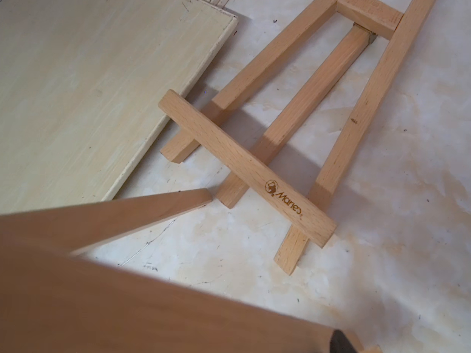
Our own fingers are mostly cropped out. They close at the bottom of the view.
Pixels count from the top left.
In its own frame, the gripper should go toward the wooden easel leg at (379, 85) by 92 millimeters to the right and 75 millimeters up.
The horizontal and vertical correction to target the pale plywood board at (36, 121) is 278 millimeters to the left and 36 millimeters up.
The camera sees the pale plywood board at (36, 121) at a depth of 296 millimeters.
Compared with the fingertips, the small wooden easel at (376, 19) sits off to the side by 96 millimeters to the right.
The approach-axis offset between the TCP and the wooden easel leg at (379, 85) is 182 millimeters.
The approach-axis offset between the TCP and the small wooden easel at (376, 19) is 223 millimeters.
